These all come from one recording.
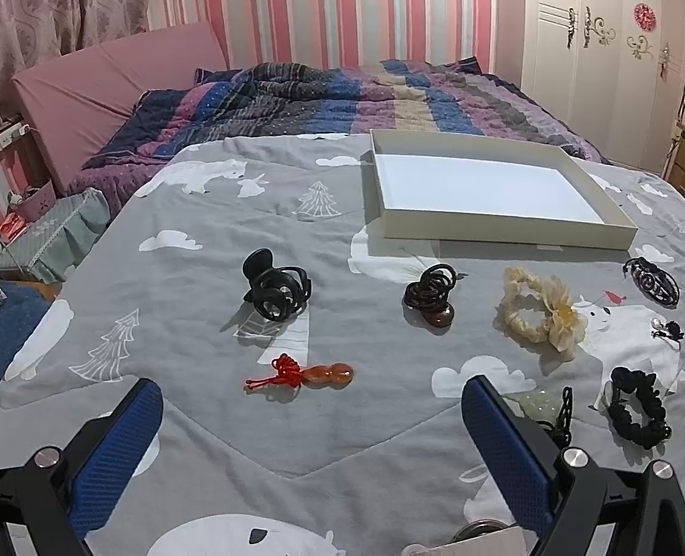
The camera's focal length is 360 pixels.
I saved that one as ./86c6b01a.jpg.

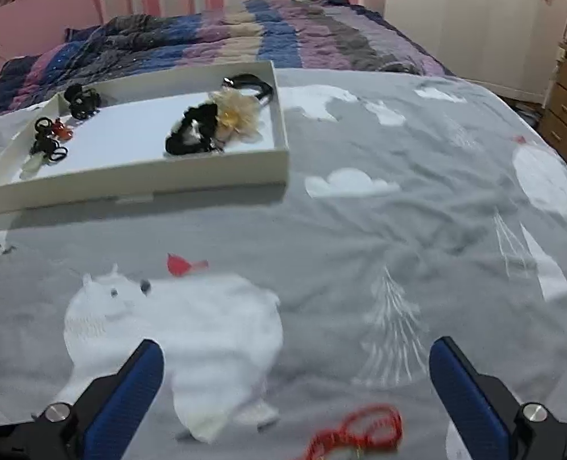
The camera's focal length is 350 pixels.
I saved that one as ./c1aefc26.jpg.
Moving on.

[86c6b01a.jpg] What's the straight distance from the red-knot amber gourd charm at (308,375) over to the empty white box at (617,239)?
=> Best guess: 0.393m.
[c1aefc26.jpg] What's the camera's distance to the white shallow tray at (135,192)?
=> Close to 0.288m.
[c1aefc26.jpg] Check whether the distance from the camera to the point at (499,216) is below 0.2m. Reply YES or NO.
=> NO
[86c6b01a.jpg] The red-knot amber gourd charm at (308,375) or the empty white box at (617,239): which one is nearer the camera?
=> The red-knot amber gourd charm is in front.
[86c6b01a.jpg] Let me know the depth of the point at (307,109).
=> It's about 1.448m away.
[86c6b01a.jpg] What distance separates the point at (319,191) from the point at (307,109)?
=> Just about 1.184m.
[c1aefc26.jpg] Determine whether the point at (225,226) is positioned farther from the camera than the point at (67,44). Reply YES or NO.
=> NO
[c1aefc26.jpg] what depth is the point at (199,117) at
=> Around 0.334m.
